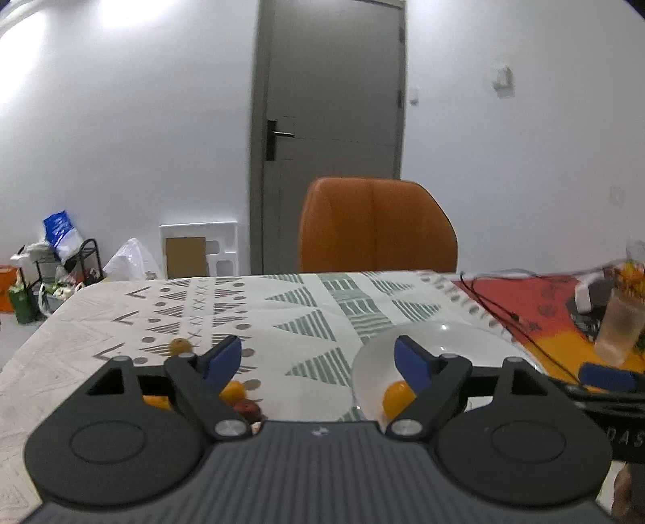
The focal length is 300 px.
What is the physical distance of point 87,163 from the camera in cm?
128.9

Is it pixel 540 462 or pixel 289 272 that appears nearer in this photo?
pixel 540 462

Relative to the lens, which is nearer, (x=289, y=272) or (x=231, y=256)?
(x=231, y=256)

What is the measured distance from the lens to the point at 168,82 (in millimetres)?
1254

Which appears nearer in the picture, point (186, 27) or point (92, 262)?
point (186, 27)

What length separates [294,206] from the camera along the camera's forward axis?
5.456ft

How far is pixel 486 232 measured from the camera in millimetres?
1043

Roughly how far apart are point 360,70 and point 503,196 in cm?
110.6

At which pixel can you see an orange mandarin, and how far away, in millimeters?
(397,398), 224 millimeters

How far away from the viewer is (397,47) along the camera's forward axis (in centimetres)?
141.6

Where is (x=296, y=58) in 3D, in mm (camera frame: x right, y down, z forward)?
(-126, -1160, 1354)

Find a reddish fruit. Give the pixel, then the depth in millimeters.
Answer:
(247,408), 225 millimeters

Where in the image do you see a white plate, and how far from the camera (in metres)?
(471, 342), 0.306 metres

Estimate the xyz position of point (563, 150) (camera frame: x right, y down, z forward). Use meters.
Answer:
(0.731, -0.354, 0.619)

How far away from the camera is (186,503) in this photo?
35mm

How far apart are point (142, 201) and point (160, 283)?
1.302 m

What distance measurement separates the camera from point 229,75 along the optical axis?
132.1 centimetres

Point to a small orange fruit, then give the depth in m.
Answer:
(234, 391), 0.241 m

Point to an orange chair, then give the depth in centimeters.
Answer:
[376,226], 81.7 centimeters

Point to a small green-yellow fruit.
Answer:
(180, 346)

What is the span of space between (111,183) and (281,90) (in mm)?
1098

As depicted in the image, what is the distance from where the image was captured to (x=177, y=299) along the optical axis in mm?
417

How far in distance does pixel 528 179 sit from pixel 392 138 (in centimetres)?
99.5
